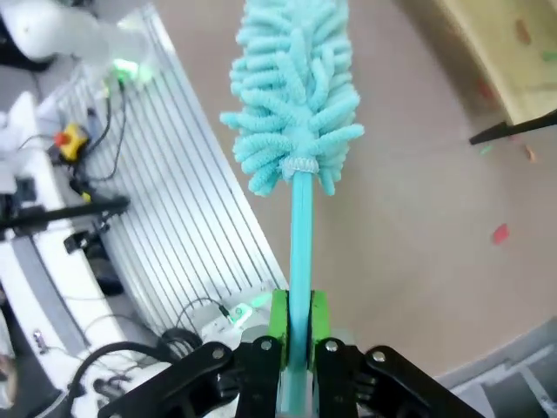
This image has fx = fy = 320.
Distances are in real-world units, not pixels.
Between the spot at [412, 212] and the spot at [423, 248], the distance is 6 cm.
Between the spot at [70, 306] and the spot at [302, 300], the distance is 105 cm.
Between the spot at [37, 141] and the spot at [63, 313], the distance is 59 cm.
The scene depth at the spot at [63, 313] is 90 cm.
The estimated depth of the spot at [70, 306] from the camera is 89 cm.
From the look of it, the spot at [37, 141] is 85 cm from the camera.
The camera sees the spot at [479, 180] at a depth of 42 cm.
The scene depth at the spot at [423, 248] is 47 cm.
